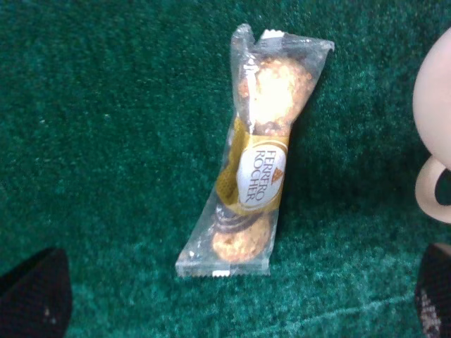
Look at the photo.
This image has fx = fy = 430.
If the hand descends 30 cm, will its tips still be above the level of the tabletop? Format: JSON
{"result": false}
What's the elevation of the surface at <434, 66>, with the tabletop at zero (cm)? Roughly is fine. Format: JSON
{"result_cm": 3}
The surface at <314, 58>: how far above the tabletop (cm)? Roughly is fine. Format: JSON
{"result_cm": 2}
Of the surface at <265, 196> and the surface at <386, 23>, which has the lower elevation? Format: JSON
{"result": "surface at <386, 23>"}
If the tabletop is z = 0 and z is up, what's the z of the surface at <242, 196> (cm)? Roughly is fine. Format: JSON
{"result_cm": 4}
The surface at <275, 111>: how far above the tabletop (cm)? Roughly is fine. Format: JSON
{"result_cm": 4}
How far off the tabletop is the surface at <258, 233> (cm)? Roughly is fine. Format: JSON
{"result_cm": 3}
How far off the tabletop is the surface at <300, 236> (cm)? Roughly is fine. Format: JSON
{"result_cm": 0}
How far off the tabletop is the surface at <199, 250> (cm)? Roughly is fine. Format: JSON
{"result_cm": 3}
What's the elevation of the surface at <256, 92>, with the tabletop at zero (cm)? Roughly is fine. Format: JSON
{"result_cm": 3}
